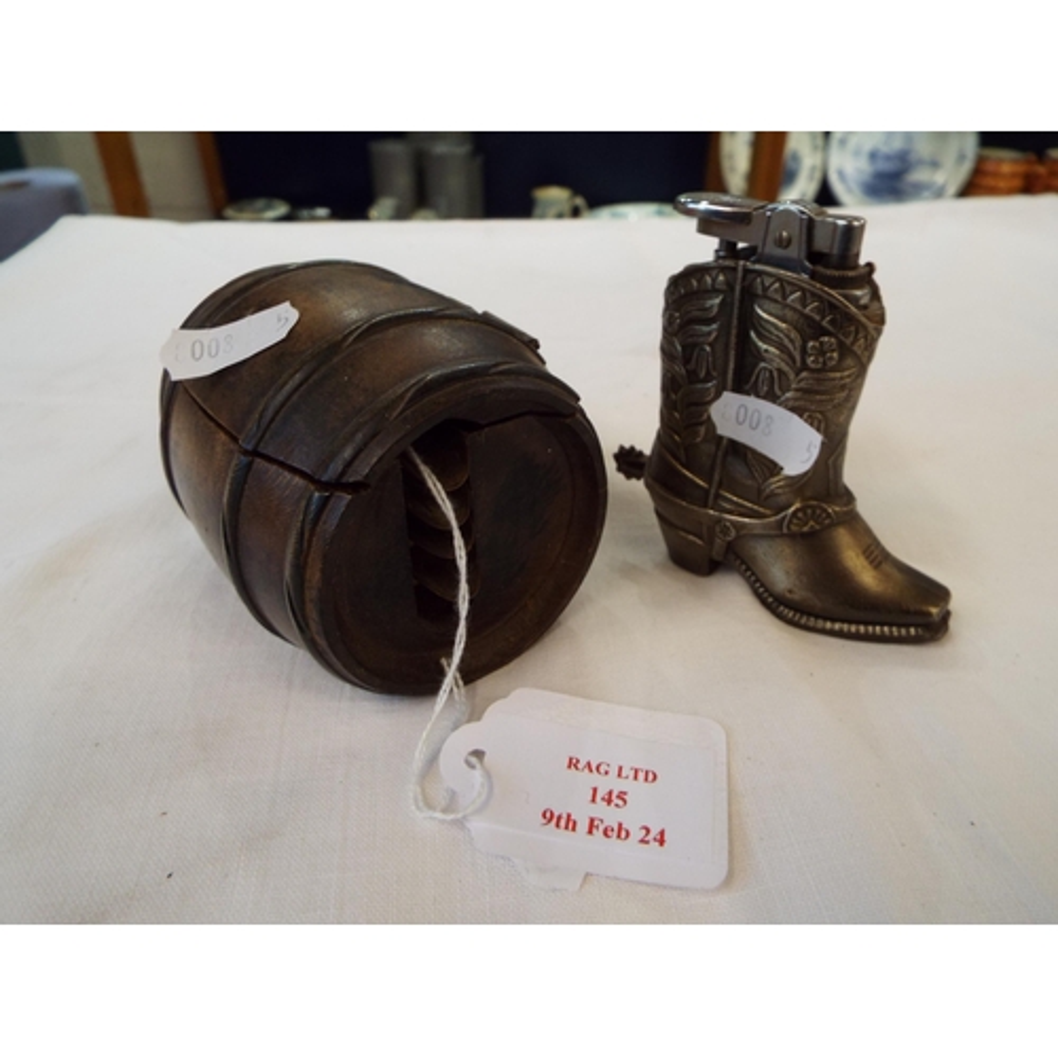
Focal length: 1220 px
the surface at [348, 426] vs the cowboy boot lighter, which is further away
Answer: The cowboy boot lighter sits farther back.
is the surface at [136, 517] nearer to camera compared to the string tie on tag at [453, 682]
(Y/N)
Answer: N
Estimate, in the real 3D scene, the distance from the cowboy boot lighter at [783, 384] to the white paper tag at [597, 790]. Give it in cm.
Answer: Around 8.4 centimeters.
Not the pixel distance, the real one: how far is the string tie on tag at [453, 682] from the wooden barrel at [360, 485] (cm)?
Answer: Just about 5.2 centimeters.
Can you tell me which is farther away, the wooden barrel at [360, 485] or the surface at [769, 411]?
Answer: That's the surface at [769, 411].
Depth estimate for the white paper tag at [597, 790], please. Give it in cm.
Answer: Close to 22.1 centimeters.
Tell me if the surface at [834, 352] is nearer to the camera than 50 centimeters. (Y/N)
Answer: Y
